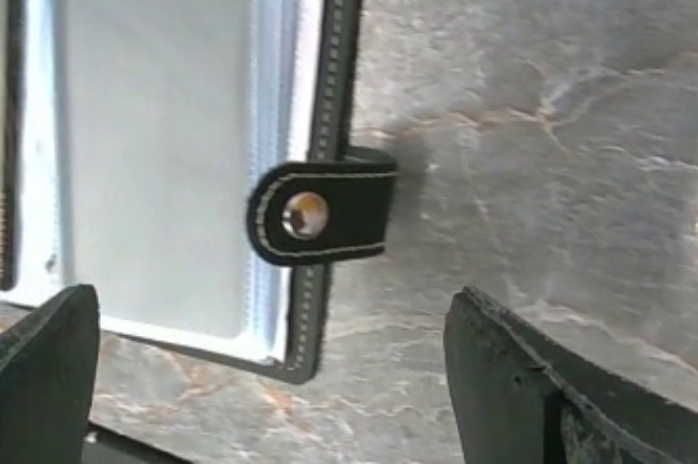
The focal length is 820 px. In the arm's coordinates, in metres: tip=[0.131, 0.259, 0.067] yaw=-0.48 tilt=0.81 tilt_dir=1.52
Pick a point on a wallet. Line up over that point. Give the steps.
Wallet: pixel (55, 116)
Where the gripper would land: (324, 272)
Gap right in the picture ~ -0.079 m
Gap up in the picture ~ 0.032 m
Picture right, in the arm's axes = (cos(yaw), sin(yaw)) = (cos(-0.48), sin(-0.48)) = (0.887, -0.462)
Picture up, in the arm's axes = (-sin(yaw), cos(yaw)) = (0.462, 0.887)
Move = gap right * picture right + gap up * picture up = -0.079 * (0.887, -0.462) + 0.032 * (0.462, 0.887) = (-0.055, 0.065) m
Target = tip + move = (0.131, 0.259) + (-0.055, 0.065) = (0.076, 0.324) m
Length of the move = sqrt((-0.055)**2 + 0.065**2) = 0.085 m
Lined up already (within 0.02 m)? 0.085 >= 0.02, so no
